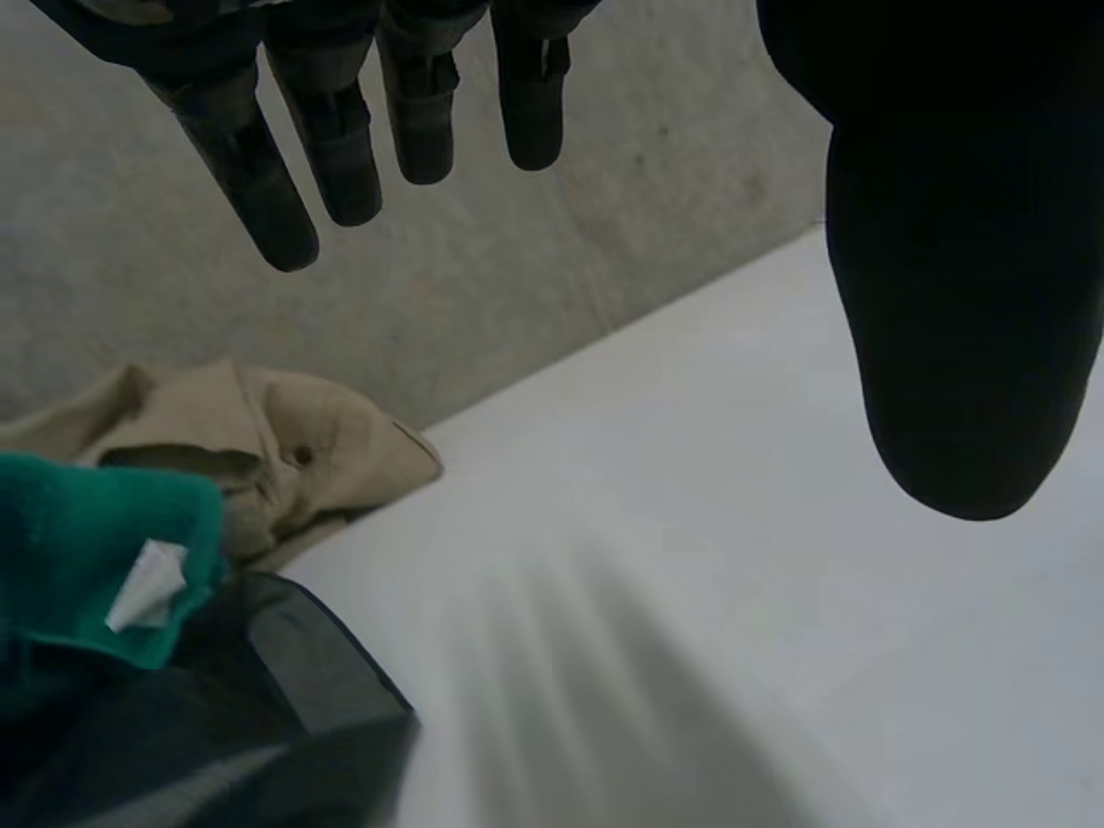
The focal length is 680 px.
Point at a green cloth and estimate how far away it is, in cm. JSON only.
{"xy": [75, 525], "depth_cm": 32.5}
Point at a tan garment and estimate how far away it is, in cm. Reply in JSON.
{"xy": [266, 456], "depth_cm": 49.0}
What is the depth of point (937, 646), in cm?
22.0
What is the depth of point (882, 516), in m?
0.29
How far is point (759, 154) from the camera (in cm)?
73.0
